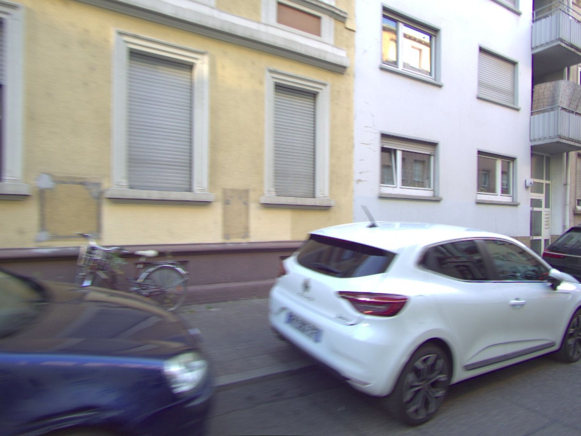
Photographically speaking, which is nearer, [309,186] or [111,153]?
[111,153]

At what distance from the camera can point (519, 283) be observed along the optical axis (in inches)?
141

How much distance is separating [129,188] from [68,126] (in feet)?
3.59

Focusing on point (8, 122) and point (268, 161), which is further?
point (268, 161)

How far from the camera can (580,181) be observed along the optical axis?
13.7 metres

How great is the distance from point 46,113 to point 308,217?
14.6 feet

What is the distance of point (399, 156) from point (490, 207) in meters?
3.48

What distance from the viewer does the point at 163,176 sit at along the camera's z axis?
5.60m

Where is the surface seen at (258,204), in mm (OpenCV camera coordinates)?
(-580, -230, 6309)

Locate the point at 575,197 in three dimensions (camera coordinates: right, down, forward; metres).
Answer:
(10.48, -0.72, 13.76)

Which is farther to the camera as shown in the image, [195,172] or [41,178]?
[195,172]

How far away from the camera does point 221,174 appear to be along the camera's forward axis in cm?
594

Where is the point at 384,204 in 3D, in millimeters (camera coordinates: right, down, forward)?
(2045, -283, 7993)

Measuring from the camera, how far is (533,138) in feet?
36.6

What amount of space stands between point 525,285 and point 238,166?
14.0ft

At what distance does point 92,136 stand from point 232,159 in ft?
6.97

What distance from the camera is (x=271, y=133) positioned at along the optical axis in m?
6.60

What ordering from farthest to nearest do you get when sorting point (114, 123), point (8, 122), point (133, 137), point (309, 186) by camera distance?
point (309, 186), point (133, 137), point (114, 123), point (8, 122)

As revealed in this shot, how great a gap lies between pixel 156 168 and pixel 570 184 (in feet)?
45.4

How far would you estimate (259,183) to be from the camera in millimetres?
6319

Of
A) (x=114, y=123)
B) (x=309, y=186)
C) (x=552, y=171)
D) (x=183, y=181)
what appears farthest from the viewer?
(x=552, y=171)

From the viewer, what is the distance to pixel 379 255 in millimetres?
2959

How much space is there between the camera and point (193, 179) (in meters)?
5.69
